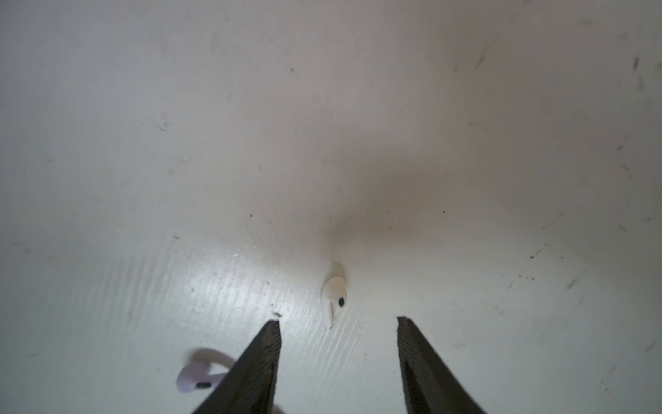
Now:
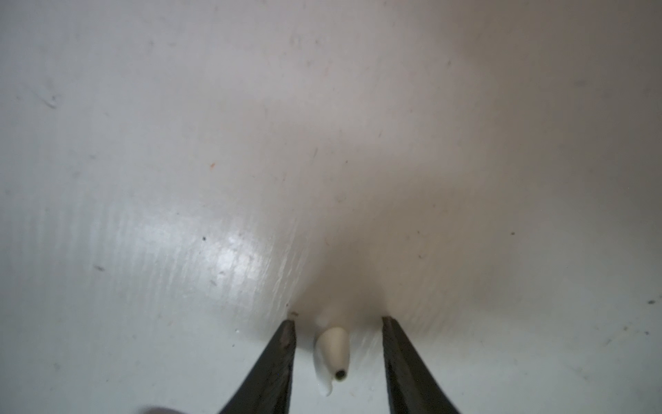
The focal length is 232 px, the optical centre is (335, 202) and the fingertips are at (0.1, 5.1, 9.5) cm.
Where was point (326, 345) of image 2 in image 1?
[331, 286]
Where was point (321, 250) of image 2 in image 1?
[327, 223]
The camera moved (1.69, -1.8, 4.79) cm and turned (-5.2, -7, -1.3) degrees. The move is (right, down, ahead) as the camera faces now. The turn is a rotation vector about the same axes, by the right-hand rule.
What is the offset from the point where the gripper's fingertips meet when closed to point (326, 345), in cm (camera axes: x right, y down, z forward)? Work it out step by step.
Match in image 1: (331, 286)
Lens distortion: small
With the camera's turn undone = (331, 286) rotated by (5.2, 7, 1.3) degrees = (358, 263)
Parallax in y = 263 - 345 = -82 px
Pixels from centre = 263 - 202 = 61 px
Depth = (focal length × move down - pixels from centre × move ahead) / parallax = (232 × (-1.8) - 61 × 4.79) / (-82) = (-417.6 - 292.19) / (-82) = -709.79 / (-82) = 8.7 cm
Right of the camera ≈ -0.4 cm
Down from the camera ≈ 5.0 cm
Offset = (right, down, depth) - fingertips = (-0.4, 5.0, 8.7) - (0.1, 5.1, 9.5) = (-0.5, -0.1, -0.8) cm
Would the fingertips close on that exact spot? yes
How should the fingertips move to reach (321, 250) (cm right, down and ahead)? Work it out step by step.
Match in image 1: (327, 223)
Lens distortion: small
With the camera's turn undone = (327, 223) rotated by (5.2, 7, 1.3) degrees = (355, 202)
Parallax in y = 202 - 250 = -48 px
Pixels from centre = 202 - 202 = 0 px
Depth = (focal length × move down - pixels from centre × move ahead) / parallax = (232 × (-1.8) - 0 × 4.79) / (-48) = (-417.6 - 0) / (-48) = -417.6 / (-48) = 8.7 cm
Right of the camera = (x - centre x) × depth / focal length = (321 - 335) × 8.7 / 232 = -0.5 cm
Down from the camera = (y - centre y) × depth / focal length = (250 - 202) × 8.7 / 232 = 1.8 cm
Offset = (right, down, depth) - fingertips = (-0.5, 1.8, 8.7) - (0.1, 5.1, 9.5) = (-0.6, -3.3, -0.8) cm
Would the fingertips close on that exact spot? no
